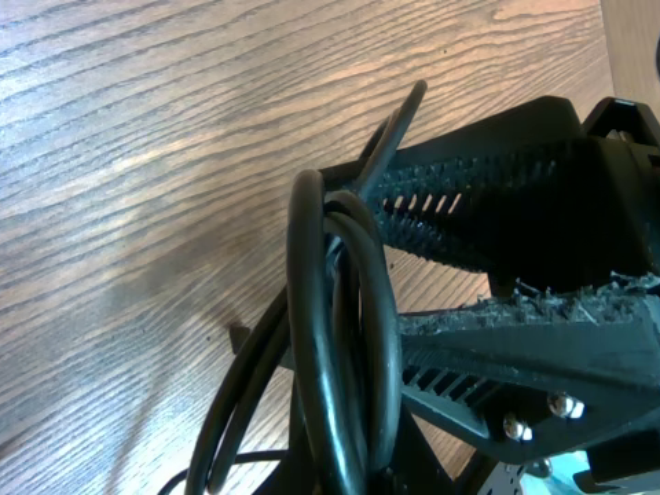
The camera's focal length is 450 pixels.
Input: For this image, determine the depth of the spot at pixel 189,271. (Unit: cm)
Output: 25.4
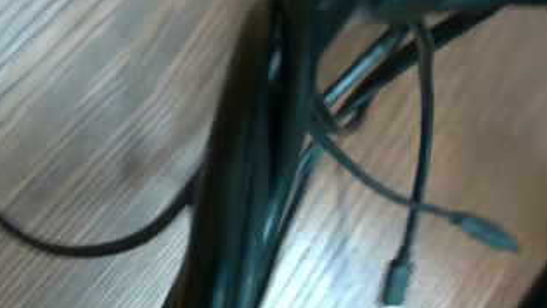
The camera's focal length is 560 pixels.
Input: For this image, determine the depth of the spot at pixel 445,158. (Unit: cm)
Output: 35.7
